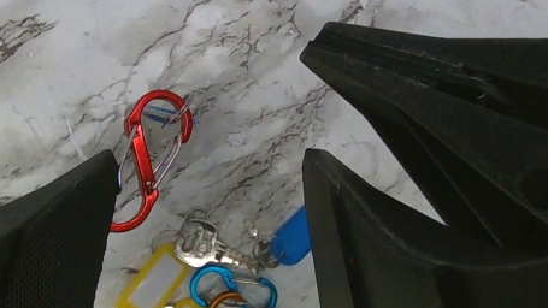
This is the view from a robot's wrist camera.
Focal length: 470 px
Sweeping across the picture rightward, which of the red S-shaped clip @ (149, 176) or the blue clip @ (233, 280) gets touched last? The blue clip
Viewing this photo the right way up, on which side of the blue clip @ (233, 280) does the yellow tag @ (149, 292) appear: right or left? Left
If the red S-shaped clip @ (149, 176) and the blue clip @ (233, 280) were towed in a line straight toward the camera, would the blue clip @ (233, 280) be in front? No
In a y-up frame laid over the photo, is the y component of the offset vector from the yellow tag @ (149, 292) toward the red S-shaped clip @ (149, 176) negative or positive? Positive
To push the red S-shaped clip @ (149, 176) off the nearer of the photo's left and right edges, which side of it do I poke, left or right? Right
